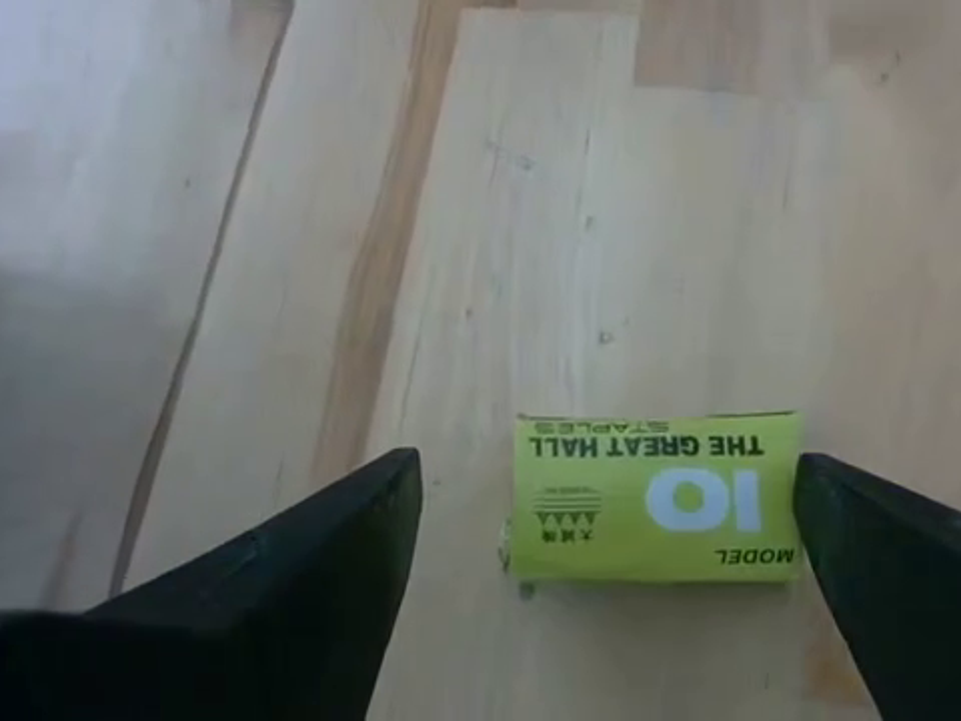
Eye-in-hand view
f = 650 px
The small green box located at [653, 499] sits 8 mm from the gripper's fingertips.
